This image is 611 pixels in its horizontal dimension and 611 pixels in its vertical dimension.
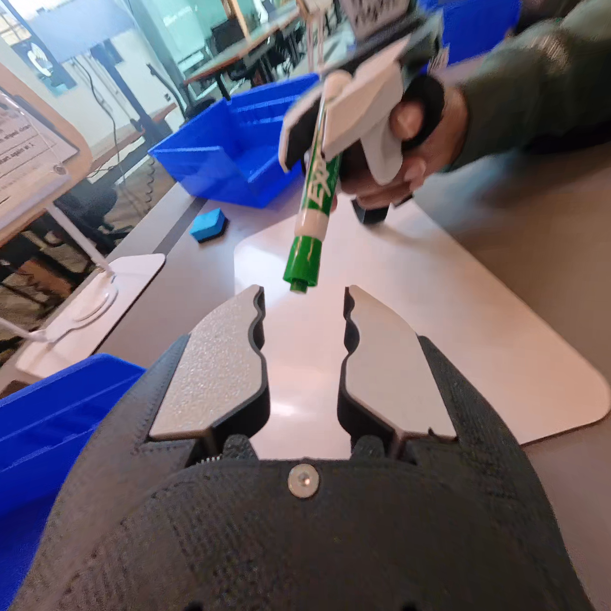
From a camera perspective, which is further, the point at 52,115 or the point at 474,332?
the point at 52,115

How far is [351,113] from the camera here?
0.389 ft

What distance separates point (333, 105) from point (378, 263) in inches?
6.23

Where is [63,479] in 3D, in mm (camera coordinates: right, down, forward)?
(-208, 150, 221)

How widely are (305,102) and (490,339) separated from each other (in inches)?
7.94

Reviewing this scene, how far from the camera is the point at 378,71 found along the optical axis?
122 millimetres

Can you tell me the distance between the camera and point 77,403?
169 millimetres

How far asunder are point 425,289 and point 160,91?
638.5 centimetres

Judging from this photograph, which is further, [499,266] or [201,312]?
[201,312]

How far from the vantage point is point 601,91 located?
0.213 metres

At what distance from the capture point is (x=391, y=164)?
159 millimetres

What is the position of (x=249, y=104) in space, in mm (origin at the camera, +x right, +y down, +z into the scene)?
(-117, -416, 532)

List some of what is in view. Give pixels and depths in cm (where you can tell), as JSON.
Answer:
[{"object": "blue bin", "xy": [231, 155]}, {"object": "whiteboard", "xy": [430, 314], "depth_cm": 20.5}, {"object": "blue eraser", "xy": [209, 225], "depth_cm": 40.2}, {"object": "marker", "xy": [311, 211], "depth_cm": 12.7}]

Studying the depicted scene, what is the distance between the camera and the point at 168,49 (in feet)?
15.103

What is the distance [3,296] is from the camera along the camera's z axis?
283.8 centimetres

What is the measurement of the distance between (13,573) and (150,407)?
0.283m

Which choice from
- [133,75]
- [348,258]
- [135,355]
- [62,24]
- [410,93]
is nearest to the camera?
[410,93]

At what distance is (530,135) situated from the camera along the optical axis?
23.7 cm
